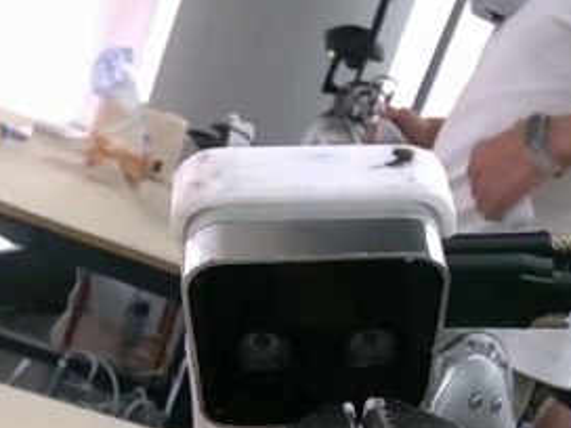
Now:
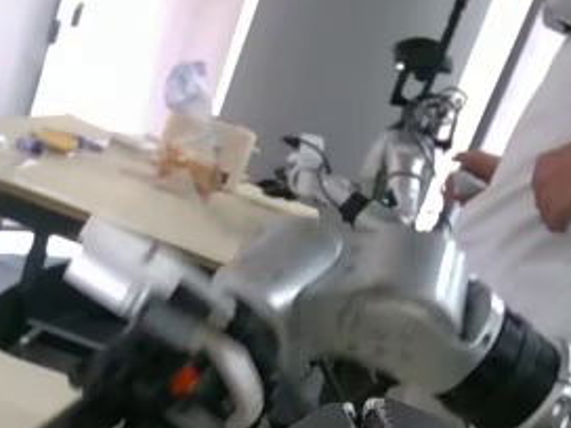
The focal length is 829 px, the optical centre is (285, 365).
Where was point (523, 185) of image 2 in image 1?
[459, 174]
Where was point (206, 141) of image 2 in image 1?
[135, 129]
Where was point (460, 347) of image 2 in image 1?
moved
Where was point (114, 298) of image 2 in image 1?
moved
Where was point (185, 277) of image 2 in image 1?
moved
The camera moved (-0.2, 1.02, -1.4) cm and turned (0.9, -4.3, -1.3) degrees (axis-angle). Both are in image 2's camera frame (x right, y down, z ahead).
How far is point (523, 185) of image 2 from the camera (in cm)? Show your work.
In image 1: (459, 174)
Lens distortion: small
Without the rotation = (459, 174) rotated by (-0.9, 4.3, 1.3) degrees = (529, 189)
Disparity in x = 529 − 523 = 6 px, too small to triangulate
Depth by eye ≈ 94.4 cm
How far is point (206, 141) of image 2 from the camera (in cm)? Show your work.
In image 1: (135, 129)
Lens distortion: small
Without the rotation = (135, 129) rotated by (-0.9, 4.3, 1.3) degrees = (204, 143)
Disparity in x = 204 − 206 = -2 px, too small to triangulate
Depth by eye ≈ 165.8 cm
